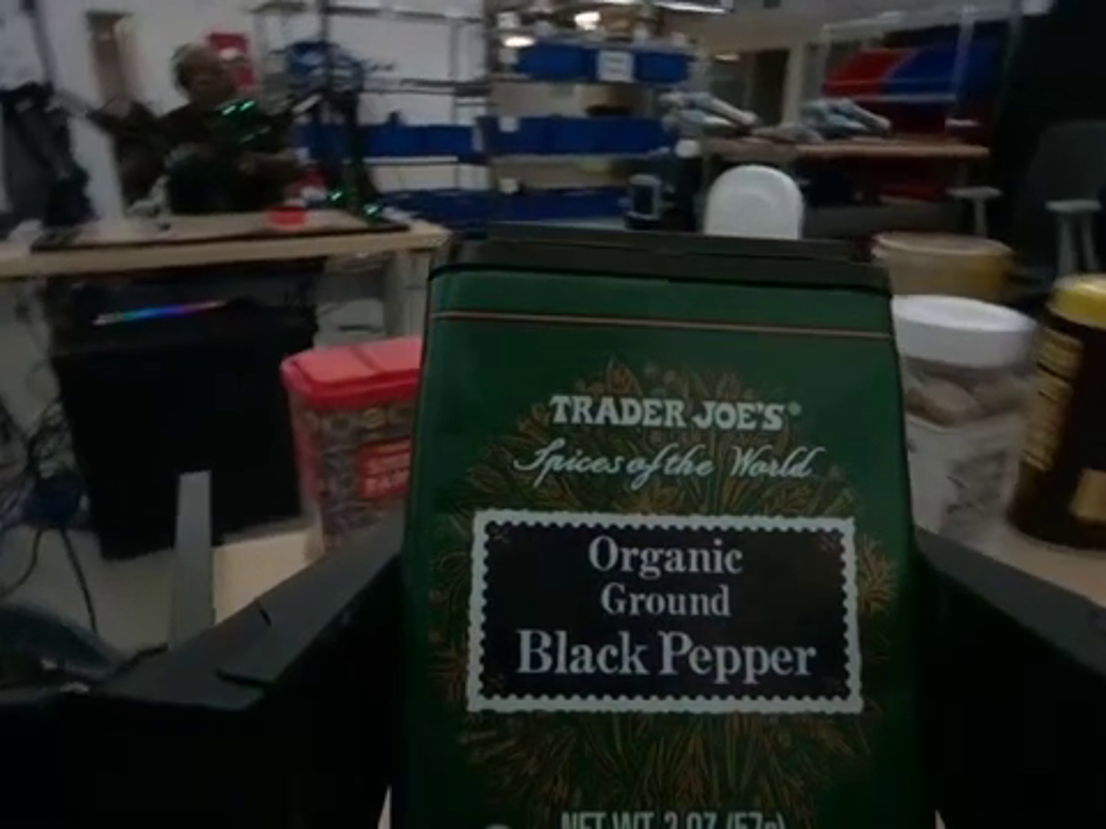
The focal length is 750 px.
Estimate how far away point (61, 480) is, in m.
2.170
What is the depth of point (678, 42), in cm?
508.0
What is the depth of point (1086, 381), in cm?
29.4
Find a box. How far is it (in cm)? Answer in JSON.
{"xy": [660, 668], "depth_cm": 8.0}
